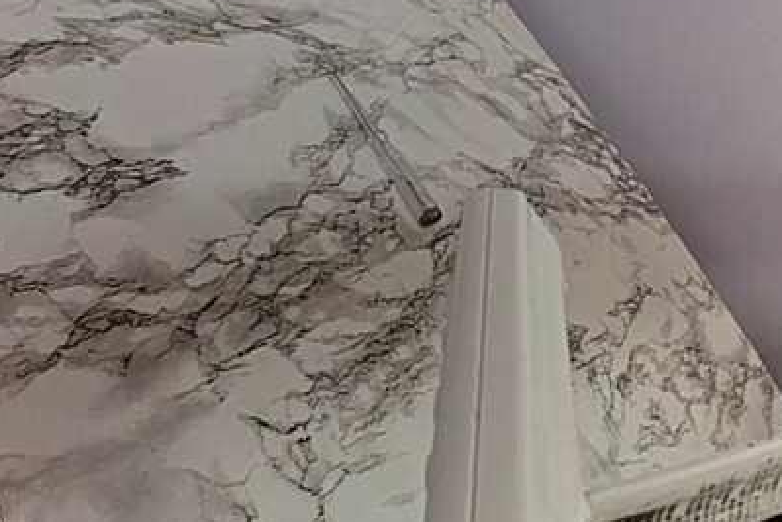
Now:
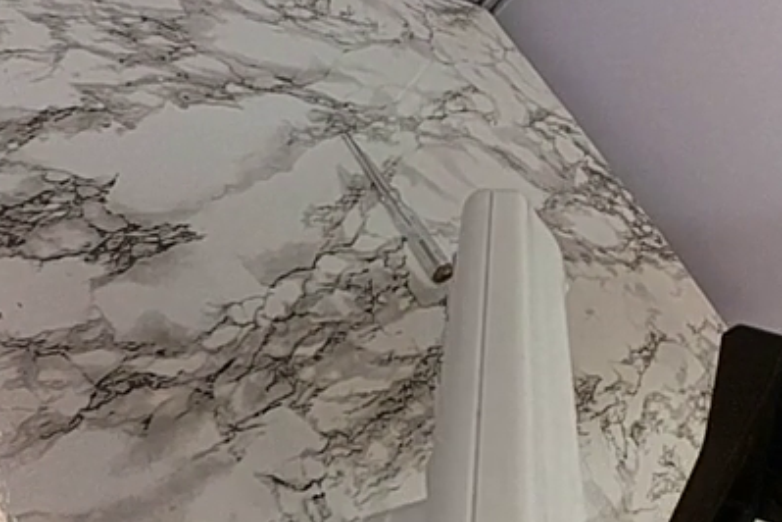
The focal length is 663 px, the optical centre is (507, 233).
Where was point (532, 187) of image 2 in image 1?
[519, 136]
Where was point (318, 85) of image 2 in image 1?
[306, 26]
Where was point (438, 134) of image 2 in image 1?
[425, 79]
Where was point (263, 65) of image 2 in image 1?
[250, 5]
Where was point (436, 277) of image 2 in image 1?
[423, 220]
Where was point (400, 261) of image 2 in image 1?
[387, 204]
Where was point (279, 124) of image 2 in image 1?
[266, 63]
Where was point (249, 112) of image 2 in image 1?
[236, 51]
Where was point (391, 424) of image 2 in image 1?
[377, 367]
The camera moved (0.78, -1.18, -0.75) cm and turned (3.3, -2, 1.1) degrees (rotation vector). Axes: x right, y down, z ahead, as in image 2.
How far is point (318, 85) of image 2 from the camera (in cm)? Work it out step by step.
Same point in image 1: (306, 26)
Lens distortion: too large to triangulate
Depth ≈ 48.7 cm
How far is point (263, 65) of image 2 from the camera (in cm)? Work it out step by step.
Same point in image 1: (250, 5)
Lens distortion: too large to triangulate
Depth ≈ 45.7 cm
